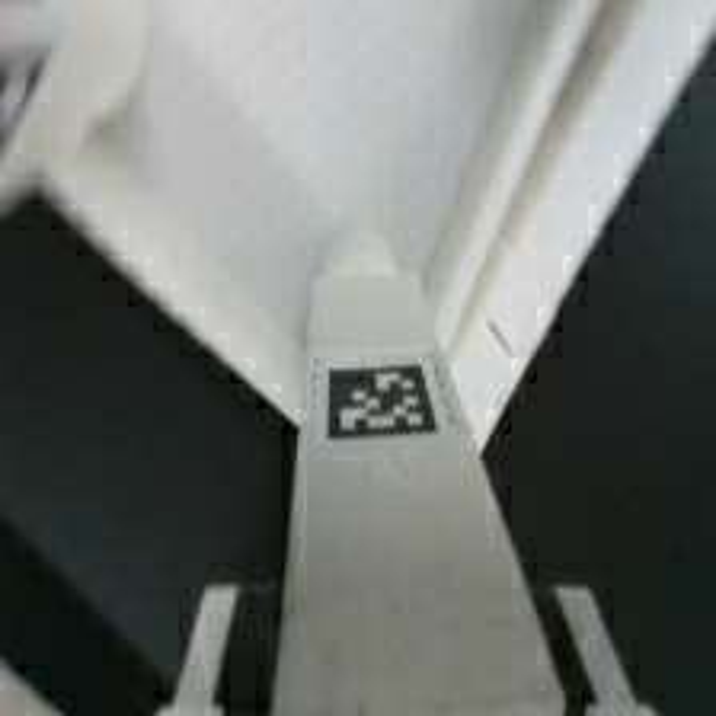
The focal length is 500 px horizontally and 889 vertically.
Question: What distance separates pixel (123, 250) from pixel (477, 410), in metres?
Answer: Roughly 0.115 metres in a straight line.

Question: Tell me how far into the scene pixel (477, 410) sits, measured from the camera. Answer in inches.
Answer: Looks like 6.7 inches.

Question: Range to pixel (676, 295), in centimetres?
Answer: Around 19.7 centimetres.

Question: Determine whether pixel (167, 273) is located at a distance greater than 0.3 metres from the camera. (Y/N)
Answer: N

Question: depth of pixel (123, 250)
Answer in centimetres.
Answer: About 15.1 centimetres.

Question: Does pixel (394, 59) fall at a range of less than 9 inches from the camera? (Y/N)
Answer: Y

